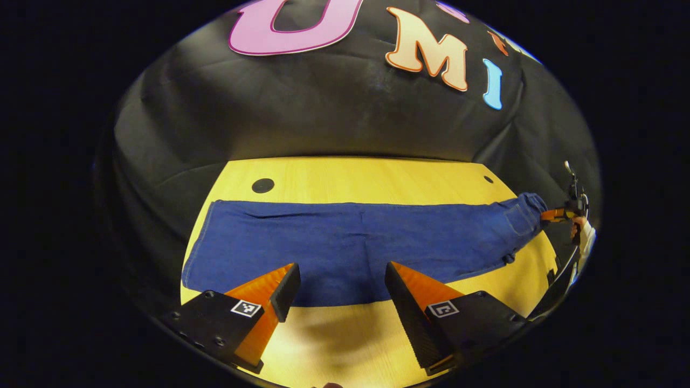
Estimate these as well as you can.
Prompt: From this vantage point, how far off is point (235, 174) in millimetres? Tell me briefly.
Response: Point (235, 174) has a depth from the camera of 373 mm.

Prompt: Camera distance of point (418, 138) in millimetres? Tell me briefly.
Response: Measured from the camera, point (418, 138) is 461 mm away.

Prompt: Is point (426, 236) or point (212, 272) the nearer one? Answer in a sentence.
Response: Looking at point (426, 236) and point (212, 272), what sits nearer the lens is point (212, 272).

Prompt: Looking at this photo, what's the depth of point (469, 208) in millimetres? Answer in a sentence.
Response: As far as I can tell, point (469, 208) is 378 mm from the camera.

